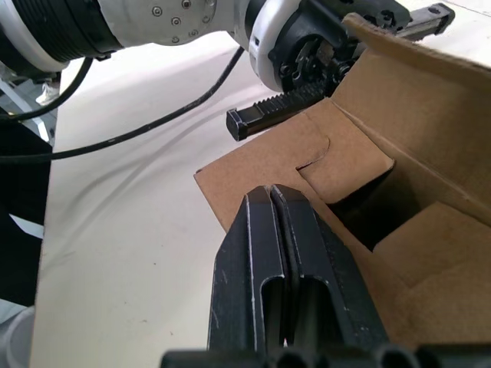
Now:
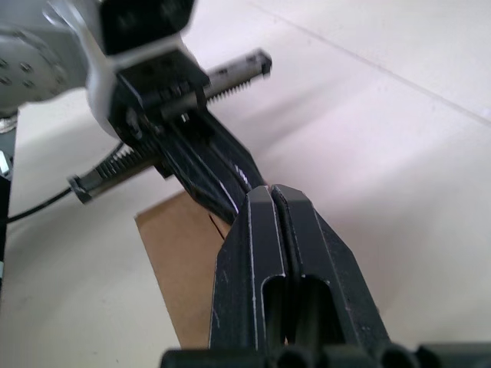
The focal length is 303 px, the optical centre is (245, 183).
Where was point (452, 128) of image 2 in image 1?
out of view
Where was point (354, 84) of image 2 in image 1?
hidden
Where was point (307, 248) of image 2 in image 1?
on the gripper
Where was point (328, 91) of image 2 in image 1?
hidden
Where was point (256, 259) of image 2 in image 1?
on the gripper
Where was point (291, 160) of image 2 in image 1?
hidden
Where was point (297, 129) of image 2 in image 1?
hidden
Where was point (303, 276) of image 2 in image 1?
on the gripper
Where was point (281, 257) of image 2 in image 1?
on the gripper
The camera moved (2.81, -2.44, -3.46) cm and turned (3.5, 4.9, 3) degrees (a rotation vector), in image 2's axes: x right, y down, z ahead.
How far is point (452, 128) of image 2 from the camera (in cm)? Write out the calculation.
In image 1: out of view, so can't triangulate
Depth by eye: about 23.3 cm
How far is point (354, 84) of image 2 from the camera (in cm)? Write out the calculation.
In image 1: hidden, so can't triangulate
Depth by eye: about 29.6 cm
